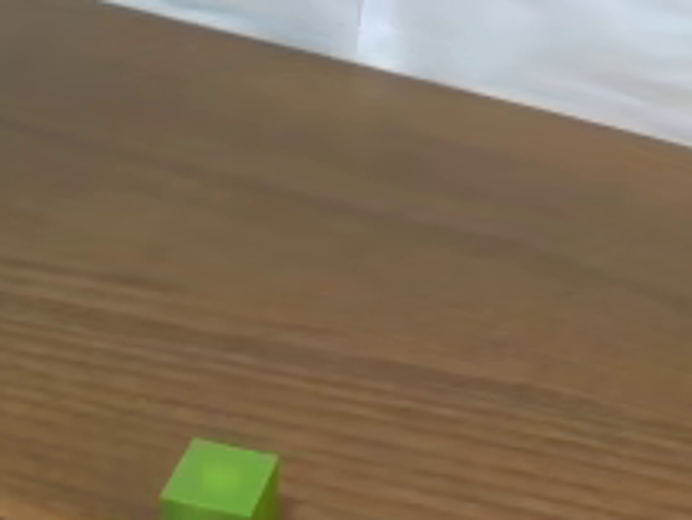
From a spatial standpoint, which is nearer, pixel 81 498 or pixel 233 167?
pixel 81 498

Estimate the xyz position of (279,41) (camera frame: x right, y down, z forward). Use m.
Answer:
(-0.036, -0.128, 0.676)

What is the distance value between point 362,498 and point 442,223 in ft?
0.621

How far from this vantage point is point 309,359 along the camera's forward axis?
16.05 inches

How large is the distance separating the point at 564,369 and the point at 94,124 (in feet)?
0.894

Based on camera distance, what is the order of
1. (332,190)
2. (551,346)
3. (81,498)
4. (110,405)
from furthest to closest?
1. (332,190)
2. (551,346)
3. (110,405)
4. (81,498)

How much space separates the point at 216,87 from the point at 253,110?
0.032 m

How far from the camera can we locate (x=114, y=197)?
1.640 feet

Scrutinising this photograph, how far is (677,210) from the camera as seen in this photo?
53.7 cm

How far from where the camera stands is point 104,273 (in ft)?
1.468

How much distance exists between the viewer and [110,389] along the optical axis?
0.384 meters

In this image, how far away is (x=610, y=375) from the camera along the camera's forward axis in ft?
1.354

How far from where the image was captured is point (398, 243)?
1.590 ft

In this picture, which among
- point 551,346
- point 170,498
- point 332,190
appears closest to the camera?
point 170,498

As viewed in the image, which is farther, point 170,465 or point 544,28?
point 544,28

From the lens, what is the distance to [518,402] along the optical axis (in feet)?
1.293

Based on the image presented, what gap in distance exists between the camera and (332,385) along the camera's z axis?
1.295 feet

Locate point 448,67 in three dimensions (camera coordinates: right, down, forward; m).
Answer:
(0.062, -0.111, 0.647)

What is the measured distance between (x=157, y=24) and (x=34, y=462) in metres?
0.383

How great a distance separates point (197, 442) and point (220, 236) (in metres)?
0.160

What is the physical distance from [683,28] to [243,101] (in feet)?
0.788

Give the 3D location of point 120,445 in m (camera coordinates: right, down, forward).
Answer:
(-0.071, 0.060, 0.359)

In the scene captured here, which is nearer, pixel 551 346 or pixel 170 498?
pixel 170 498
